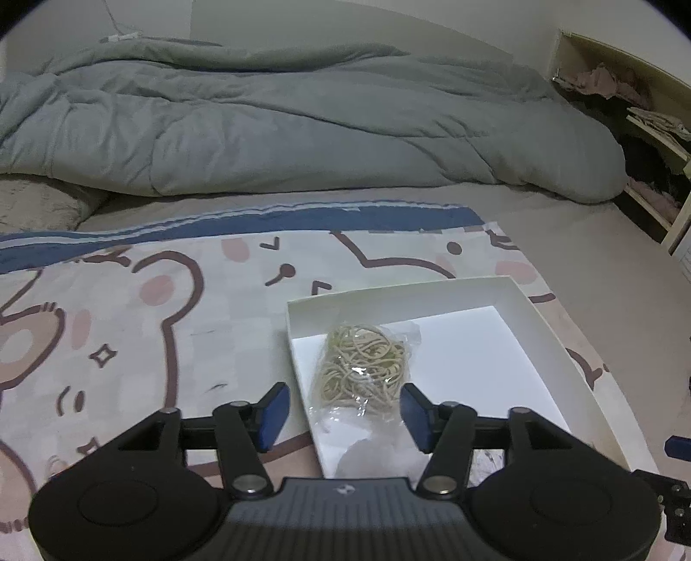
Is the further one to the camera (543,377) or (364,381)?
(543,377)

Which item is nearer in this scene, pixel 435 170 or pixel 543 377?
pixel 543 377

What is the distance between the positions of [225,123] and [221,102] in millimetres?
78

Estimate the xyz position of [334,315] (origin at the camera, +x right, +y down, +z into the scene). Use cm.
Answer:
(-1.1, 0.0, 30.9)

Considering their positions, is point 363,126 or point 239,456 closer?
point 239,456

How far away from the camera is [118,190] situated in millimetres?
420

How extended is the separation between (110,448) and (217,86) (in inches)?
26.30

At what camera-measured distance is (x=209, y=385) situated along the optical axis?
0.875 ft

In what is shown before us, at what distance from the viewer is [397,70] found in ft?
2.23

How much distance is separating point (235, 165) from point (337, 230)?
0.22 meters

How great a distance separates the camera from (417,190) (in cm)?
58.7

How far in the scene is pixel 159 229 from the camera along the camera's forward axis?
1.307ft

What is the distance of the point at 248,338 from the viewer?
303mm

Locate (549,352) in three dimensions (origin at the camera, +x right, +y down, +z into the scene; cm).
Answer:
(23.1, 4.3, 30.9)

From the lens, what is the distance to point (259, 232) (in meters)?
0.38

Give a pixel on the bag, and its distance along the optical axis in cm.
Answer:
(365, 366), 26.9 cm

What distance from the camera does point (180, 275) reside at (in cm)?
32.7

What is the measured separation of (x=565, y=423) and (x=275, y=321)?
1.110 ft
